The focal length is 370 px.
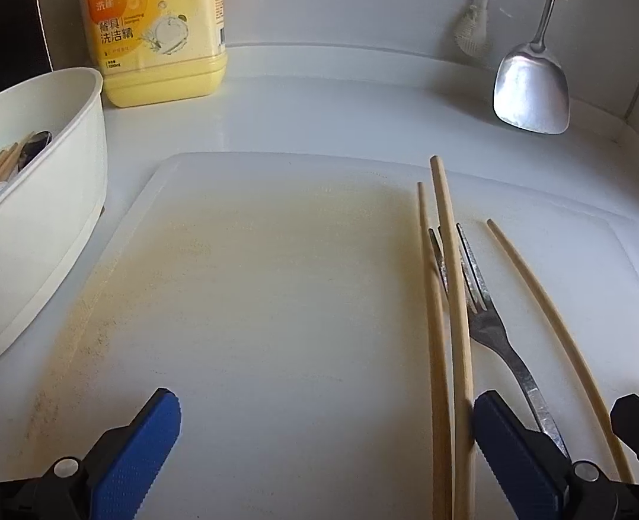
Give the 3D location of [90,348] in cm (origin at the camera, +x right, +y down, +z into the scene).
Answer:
(-10.2, 3.7, 13.5)

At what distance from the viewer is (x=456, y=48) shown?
352 millimetres

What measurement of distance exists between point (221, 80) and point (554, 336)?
1.211 ft

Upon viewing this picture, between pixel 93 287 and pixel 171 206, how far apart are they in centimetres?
6.7

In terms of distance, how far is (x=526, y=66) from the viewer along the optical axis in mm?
286

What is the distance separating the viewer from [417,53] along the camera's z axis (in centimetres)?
36.4

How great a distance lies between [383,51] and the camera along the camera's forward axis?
358 mm

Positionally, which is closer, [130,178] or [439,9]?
[130,178]

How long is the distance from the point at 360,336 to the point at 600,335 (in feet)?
0.436

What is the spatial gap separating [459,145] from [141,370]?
0.935 ft

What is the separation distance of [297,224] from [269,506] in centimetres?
13.4

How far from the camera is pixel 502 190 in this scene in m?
0.226

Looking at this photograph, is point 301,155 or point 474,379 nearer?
point 474,379

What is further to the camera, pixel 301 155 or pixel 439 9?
pixel 439 9

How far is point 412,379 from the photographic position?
0.132m

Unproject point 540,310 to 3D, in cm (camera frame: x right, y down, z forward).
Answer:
(11.1, 2.3, 15.7)

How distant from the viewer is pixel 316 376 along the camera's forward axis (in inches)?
5.22

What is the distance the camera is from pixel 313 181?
21.6 centimetres

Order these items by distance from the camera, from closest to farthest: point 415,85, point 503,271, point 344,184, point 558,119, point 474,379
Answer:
point 474,379 → point 503,271 → point 344,184 → point 558,119 → point 415,85

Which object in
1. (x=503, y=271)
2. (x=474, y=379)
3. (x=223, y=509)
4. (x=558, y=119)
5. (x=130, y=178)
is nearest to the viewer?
(x=223, y=509)

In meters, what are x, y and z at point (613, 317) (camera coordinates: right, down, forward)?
(0.168, 0.029, 0.156)

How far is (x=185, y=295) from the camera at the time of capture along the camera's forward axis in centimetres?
15.6

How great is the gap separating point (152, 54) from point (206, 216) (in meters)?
0.227
